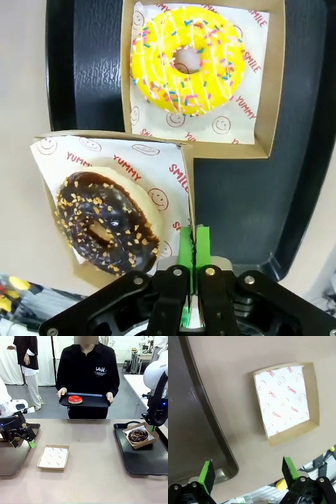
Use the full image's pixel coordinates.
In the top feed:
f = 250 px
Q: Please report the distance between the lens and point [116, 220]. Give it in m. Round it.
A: It's roughly 0.15 meters from the lens.
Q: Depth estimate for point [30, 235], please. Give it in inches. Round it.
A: Around 14 inches.
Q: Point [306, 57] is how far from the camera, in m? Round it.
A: Approximately 0.21 meters.
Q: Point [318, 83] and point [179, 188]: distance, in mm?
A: About 188 millimeters, straight-line.
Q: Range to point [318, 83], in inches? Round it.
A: I'd say 8 inches.
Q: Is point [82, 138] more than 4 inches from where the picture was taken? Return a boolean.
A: True
